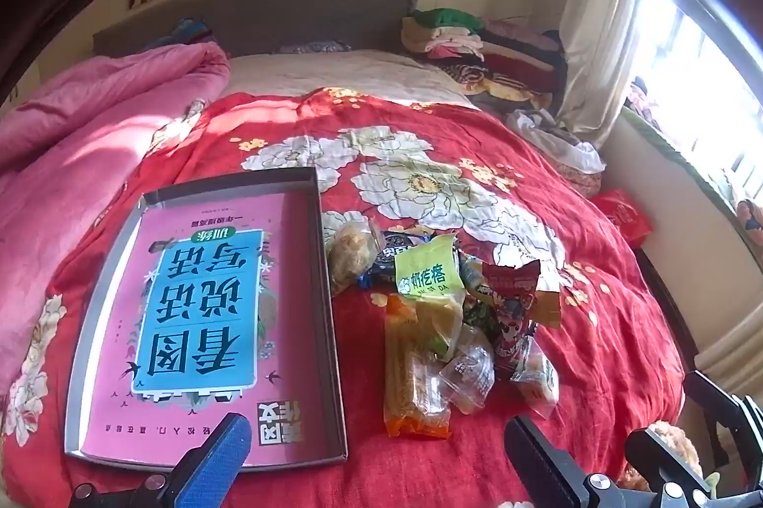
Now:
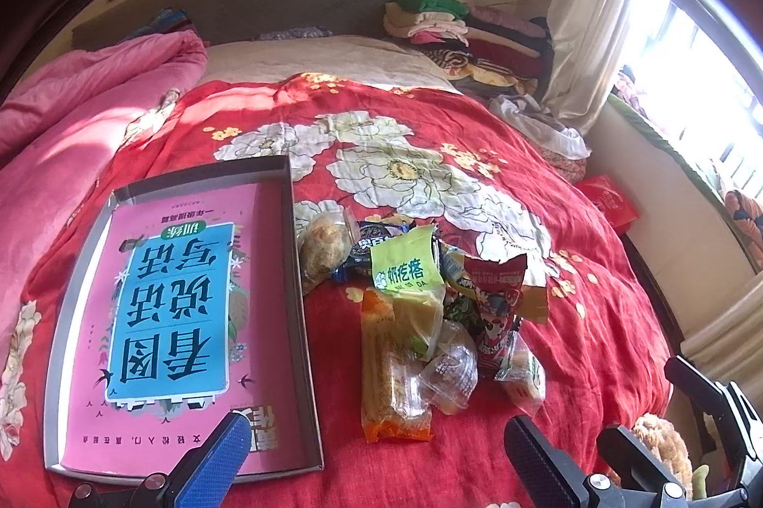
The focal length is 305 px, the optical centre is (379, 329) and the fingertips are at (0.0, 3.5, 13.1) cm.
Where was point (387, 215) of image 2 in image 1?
[409, 226]
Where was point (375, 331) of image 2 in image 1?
[398, 333]
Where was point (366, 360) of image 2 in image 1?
[389, 360]
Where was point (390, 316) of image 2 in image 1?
[412, 319]
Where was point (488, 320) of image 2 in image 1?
[504, 323]
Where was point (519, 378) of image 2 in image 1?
[534, 379]
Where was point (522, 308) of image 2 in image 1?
[536, 311]
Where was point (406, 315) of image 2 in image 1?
[428, 318]
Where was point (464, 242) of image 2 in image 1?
[482, 252]
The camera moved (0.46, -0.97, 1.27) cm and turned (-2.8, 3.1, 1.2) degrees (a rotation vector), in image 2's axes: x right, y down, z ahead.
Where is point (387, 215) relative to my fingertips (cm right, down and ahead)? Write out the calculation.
Match in image 1: (409, 226)
Lens distortion: small
Without the rotation = (409, 226) rotated by (2.8, -3.1, -1.2) degrees = (390, 209)
Shift in y = 209 − 215 = -6 px, too small to triangulate
Depth by eye ≈ 28.6 cm
Right of the camera ≈ 0.7 cm
Down from the camera ≈ -11.3 cm
Offset = (right, down, depth) − fingertips = (0.7, -11.3, 28.6) − (0.0, 3.5, 13.1) = (0.7, -14.8, 15.5) cm
Would closing now pinch that exact spot? no
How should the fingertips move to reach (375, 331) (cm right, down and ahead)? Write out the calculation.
Match in image 1: (398, 333)
Lens distortion: small
Without the rotation = (398, 333) rotated by (2.8, -3.1, -1.2) degrees = (381, 318)
Shift in y = 318 − 331 = -13 px
Pixels from centre = 318 − 329 = -11 px
Depth = (focal length × move down − pixels from centre × move ahead) / shift = (305 × (-0.97) − (-11) × 1.27) / (-13) = (-295.85 − (-13.97)) / (-13) = -281.88 / (-13) = 21.7 cm
Right of the camera = (x − centre x) × depth / focal length = (375 − 379) × 21.7 / 305 = -0.3 cm
Down from the camera = (y − centre y) × depth / focal length = (331 − 329) × 21.7 / 305 = 0.1 cm
Offset = (right, down, depth) − fingertips = (-0.3, 0.1, 21.7) − (0.0, 3.5, 13.1) = (-0.3, -3.4, 8.6) cm
Would closing now pinch that exact spot? no
